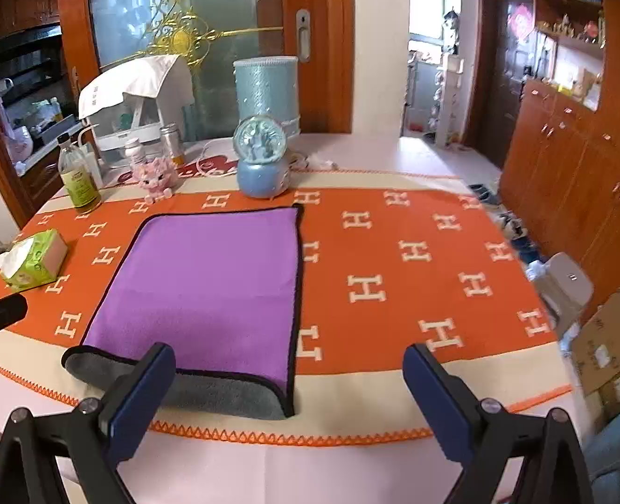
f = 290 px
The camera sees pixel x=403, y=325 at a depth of 33 cm.
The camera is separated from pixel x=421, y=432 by 23 cm.
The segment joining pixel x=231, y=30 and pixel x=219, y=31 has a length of 3 cm.
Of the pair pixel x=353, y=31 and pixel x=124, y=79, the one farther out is pixel x=353, y=31.
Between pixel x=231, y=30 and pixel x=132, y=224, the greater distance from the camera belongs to pixel x=231, y=30.
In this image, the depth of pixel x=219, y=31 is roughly 60 cm.
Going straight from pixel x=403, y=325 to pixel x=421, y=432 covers 13 cm.
